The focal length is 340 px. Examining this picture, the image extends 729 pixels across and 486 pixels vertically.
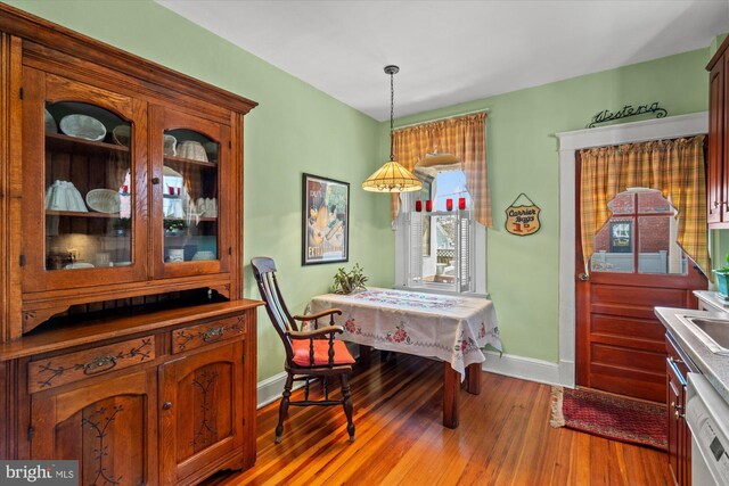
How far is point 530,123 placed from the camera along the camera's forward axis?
3365 millimetres

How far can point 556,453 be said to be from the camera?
222 centimetres

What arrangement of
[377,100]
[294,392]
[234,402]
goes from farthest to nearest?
[377,100] → [294,392] → [234,402]

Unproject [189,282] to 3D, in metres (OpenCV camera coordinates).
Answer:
(-0.98, 0.22, 1.94)

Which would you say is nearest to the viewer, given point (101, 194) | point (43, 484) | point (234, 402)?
point (43, 484)

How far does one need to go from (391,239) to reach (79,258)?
10.4 feet

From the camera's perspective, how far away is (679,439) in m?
1.62

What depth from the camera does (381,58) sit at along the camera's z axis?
2.84 m

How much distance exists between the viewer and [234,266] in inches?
84.8

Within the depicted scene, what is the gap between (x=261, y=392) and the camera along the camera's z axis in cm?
284

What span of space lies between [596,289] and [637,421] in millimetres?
1066

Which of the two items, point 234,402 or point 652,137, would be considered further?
point 652,137

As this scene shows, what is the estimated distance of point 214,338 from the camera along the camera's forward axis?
1.89 m

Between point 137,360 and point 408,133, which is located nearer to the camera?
point 137,360

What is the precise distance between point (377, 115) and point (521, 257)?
2.30 meters

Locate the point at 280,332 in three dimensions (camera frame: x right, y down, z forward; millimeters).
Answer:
(-577, 620, 2373)

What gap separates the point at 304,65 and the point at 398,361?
3.12 meters

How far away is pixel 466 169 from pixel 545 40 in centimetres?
132

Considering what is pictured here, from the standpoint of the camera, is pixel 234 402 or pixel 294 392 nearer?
pixel 234 402

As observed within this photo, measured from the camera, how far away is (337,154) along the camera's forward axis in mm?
3693

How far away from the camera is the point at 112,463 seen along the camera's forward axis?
4.97 feet

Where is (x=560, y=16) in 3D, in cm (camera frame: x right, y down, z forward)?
(132, -152, 231)

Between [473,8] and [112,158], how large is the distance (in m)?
2.30
